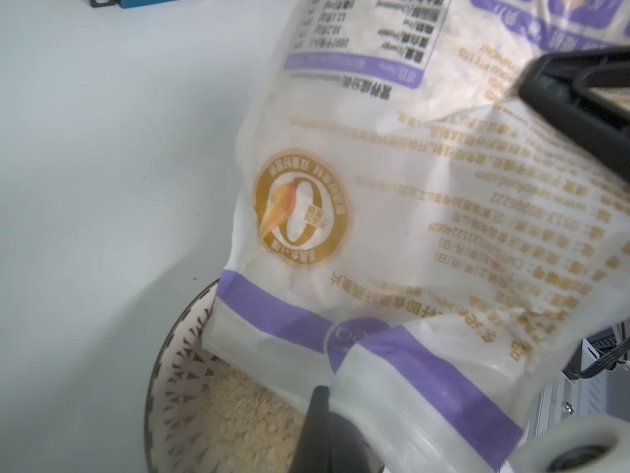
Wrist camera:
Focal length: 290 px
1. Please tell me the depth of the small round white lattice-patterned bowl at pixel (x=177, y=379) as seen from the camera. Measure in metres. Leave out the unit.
0.13
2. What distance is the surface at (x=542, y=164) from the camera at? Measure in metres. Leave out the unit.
0.08
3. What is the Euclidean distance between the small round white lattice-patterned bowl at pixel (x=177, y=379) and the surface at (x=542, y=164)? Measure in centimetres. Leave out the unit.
15
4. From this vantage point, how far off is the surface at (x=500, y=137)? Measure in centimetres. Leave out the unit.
9
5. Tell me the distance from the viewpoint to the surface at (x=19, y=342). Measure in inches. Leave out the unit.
6
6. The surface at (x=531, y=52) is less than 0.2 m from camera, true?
Yes
